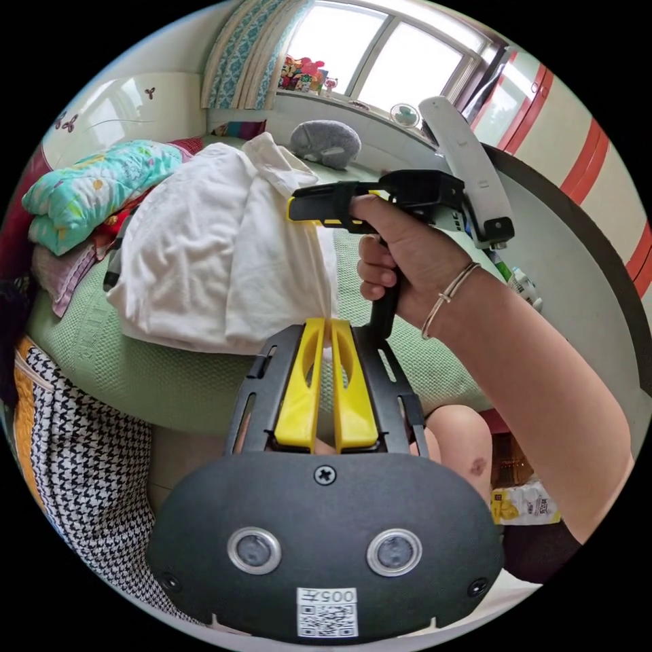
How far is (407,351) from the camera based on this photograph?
15.39 inches

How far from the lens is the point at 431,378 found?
0.38 m

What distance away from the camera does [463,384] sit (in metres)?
0.40

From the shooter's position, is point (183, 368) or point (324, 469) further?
point (183, 368)

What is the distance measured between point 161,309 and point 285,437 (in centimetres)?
18.0

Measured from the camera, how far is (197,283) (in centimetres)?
17.4

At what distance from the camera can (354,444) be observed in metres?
0.06

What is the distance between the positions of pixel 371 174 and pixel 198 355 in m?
1.72

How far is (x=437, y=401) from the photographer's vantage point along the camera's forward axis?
0.38 metres

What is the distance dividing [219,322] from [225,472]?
176mm

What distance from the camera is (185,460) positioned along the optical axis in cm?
51.9

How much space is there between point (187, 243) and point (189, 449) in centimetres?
80.9

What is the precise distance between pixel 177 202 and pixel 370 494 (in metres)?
0.29

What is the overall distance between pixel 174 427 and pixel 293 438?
367 mm

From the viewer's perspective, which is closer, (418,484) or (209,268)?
(418,484)

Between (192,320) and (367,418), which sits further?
(192,320)

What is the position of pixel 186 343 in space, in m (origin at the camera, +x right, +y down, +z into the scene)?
(-0.171, 0.017, 0.191)

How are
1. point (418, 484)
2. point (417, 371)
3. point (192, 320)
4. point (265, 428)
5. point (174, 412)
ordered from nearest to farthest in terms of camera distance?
point (418, 484) < point (265, 428) < point (192, 320) < point (174, 412) < point (417, 371)

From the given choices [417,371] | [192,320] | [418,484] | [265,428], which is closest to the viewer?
[418,484]

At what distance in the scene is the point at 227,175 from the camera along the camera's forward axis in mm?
211

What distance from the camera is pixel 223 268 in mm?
191

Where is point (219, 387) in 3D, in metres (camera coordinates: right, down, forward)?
(-0.177, 0.094, 0.271)

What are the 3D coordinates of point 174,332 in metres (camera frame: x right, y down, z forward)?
(-0.157, 0.003, 0.155)
